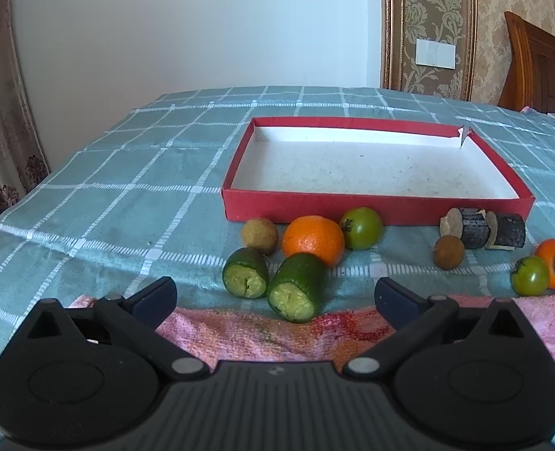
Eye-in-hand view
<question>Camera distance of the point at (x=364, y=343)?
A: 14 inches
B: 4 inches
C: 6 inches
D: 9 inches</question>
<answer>C: 6 inches</answer>
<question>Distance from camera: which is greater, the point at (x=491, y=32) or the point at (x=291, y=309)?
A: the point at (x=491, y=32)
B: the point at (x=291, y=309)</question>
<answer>A: the point at (x=491, y=32)</answer>
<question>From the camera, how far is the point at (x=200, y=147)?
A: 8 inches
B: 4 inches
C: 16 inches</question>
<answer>C: 16 inches</answer>
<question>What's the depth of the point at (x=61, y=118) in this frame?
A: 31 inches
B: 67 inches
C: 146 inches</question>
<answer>A: 31 inches</answer>
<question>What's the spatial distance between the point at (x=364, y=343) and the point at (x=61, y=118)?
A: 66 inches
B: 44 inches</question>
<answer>B: 44 inches</answer>
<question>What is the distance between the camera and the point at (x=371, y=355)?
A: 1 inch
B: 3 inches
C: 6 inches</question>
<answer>B: 3 inches</answer>
